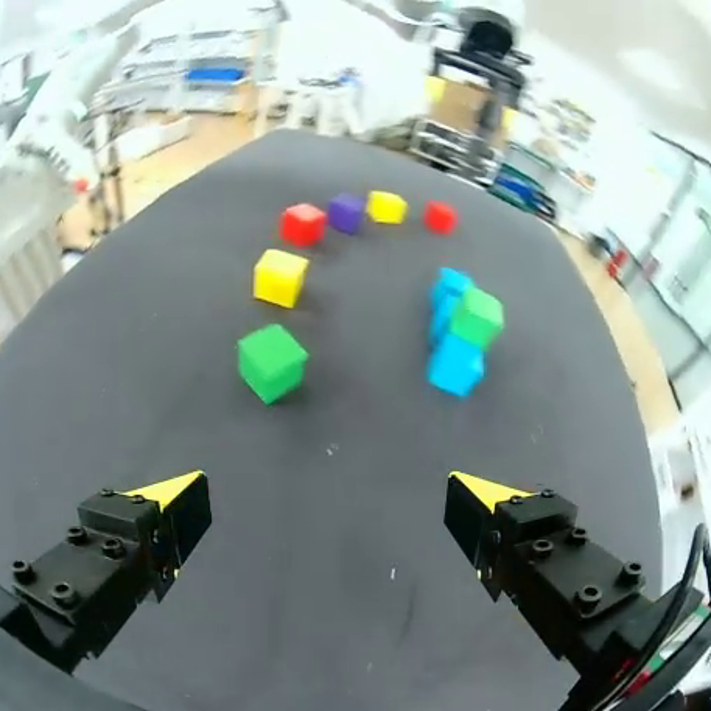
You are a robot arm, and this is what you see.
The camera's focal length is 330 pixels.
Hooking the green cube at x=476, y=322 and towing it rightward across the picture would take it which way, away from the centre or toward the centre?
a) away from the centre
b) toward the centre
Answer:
a) away from the centre
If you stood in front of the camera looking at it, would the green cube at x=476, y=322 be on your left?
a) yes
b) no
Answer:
a) yes
